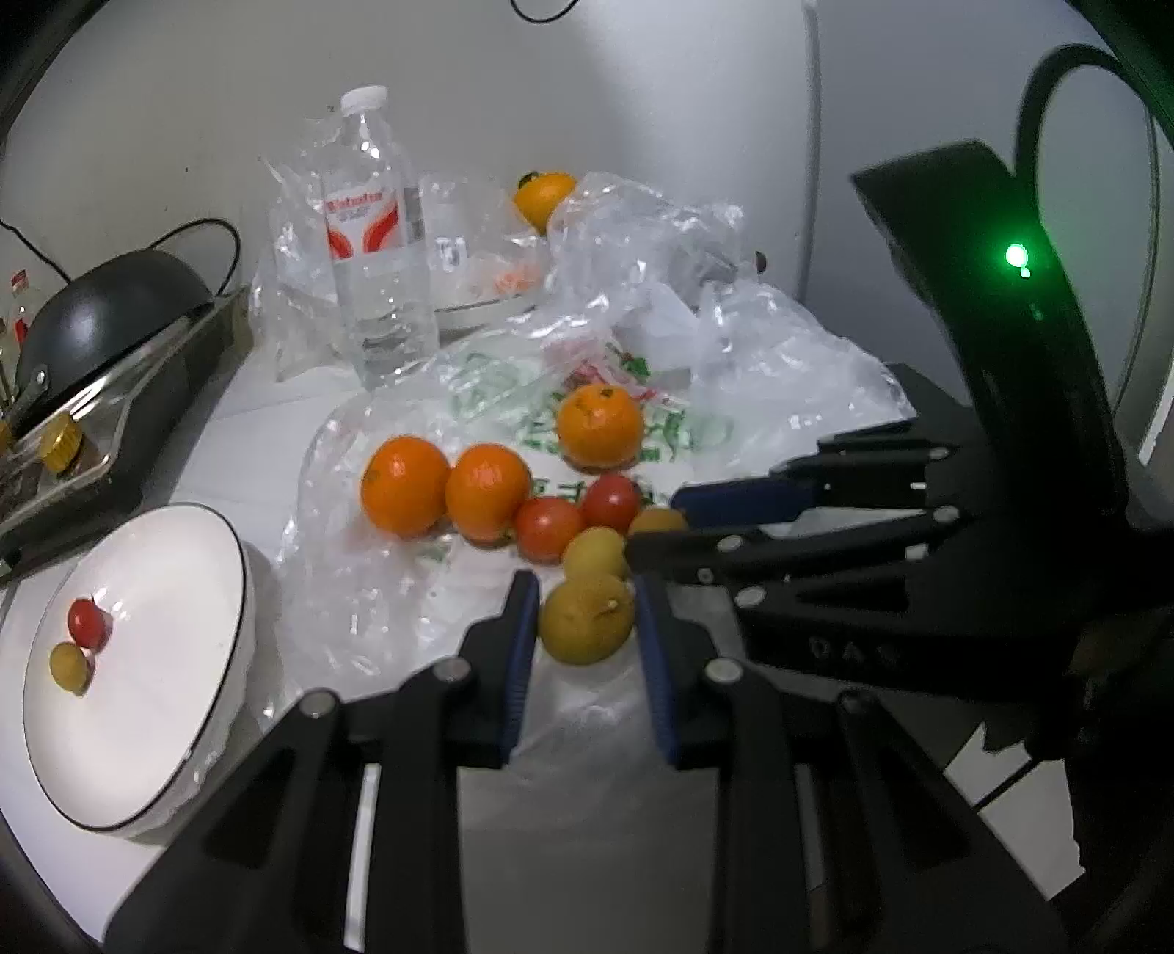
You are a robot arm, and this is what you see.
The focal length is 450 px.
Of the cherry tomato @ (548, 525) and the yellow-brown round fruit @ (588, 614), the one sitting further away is the cherry tomato.
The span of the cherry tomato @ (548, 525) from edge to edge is 2.6cm.
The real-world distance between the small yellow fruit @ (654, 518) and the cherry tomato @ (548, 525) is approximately 4.1cm.
